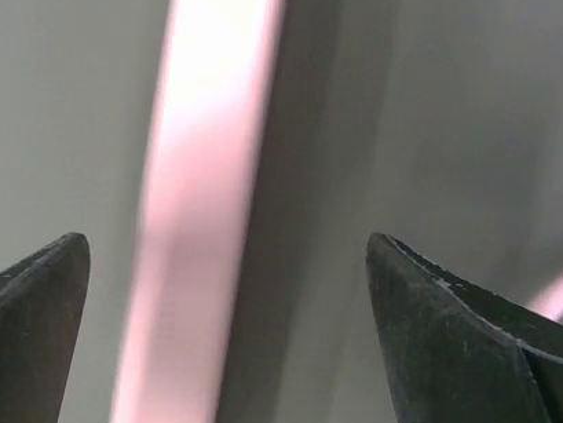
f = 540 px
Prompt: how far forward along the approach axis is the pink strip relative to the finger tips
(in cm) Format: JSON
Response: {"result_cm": 1.0}

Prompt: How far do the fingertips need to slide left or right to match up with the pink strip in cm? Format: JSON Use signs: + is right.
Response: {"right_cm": -0.7}

